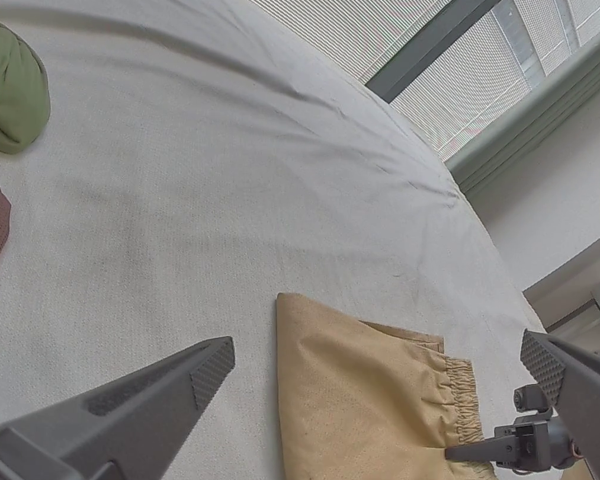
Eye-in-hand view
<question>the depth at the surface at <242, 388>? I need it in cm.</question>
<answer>23.9 cm.</answer>
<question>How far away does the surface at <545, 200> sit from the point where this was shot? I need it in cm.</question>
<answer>152.5 cm.</answer>
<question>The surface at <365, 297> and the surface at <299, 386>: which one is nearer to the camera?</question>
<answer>The surface at <299, 386>.</answer>
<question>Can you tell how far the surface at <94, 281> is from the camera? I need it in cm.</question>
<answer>21.3 cm.</answer>
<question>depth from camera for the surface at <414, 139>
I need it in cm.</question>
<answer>120.8 cm.</answer>
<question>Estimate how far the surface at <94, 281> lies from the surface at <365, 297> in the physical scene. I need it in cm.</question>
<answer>29.8 cm.</answer>
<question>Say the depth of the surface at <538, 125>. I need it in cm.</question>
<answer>142.4 cm.</answer>
